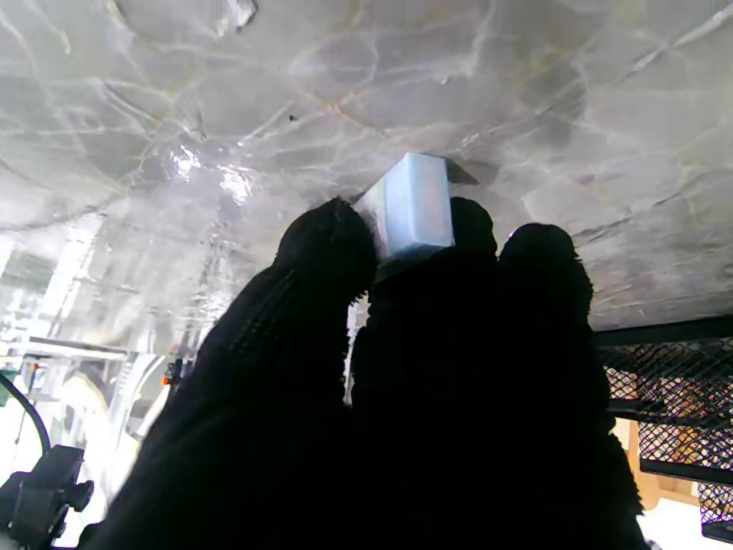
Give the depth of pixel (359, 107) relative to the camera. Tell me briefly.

It's roughly 83 millimetres from the lens.

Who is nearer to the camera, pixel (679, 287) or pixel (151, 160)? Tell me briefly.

Pixel (151, 160) is nearer.

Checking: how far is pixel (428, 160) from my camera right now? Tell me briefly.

110 millimetres.

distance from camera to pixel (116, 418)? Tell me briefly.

1647 millimetres from the camera.

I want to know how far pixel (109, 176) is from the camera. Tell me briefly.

Roughly 128 millimetres.

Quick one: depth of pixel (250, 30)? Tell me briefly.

Pixel (250, 30) sits about 69 millimetres away.

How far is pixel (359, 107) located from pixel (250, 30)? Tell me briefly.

My estimate is 23 millimetres.

